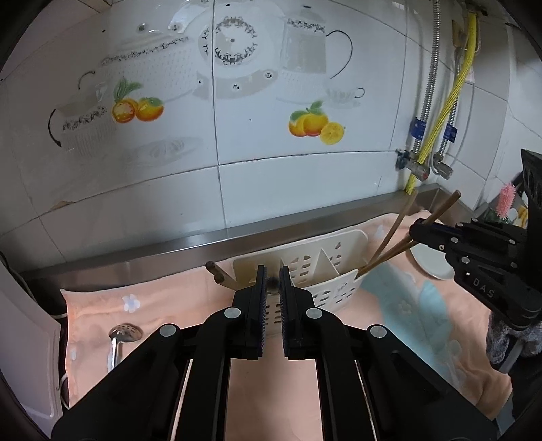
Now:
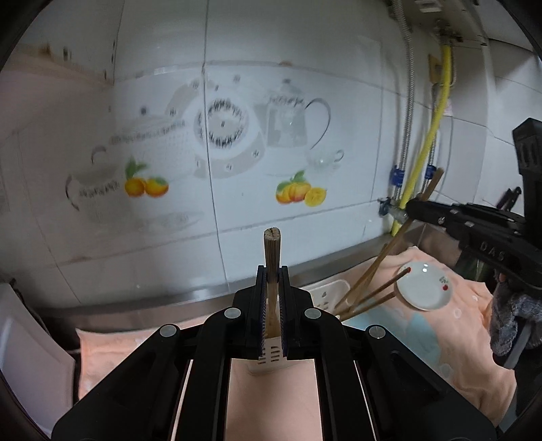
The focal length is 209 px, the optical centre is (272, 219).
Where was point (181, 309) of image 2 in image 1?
[173, 259]
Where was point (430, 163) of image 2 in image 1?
[450, 123]
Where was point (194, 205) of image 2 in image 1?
[192, 130]
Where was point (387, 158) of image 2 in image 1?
[408, 109]
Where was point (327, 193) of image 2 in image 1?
[345, 132]
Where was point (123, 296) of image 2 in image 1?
[108, 246]
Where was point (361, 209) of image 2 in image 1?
[378, 157]
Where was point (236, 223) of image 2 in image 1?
[241, 154]
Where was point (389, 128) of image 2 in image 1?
[411, 78]
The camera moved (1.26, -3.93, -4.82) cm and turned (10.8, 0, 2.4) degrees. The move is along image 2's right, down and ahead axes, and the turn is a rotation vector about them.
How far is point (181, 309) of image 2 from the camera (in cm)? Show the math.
Same point in image 1: (173, 259)
Lens distortion: too large to triangulate
Depth ≈ 32.9 cm
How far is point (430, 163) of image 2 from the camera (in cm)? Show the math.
Same point in image 1: (450, 123)
Lens distortion: too large to triangulate
Depth ≈ 41.2 cm
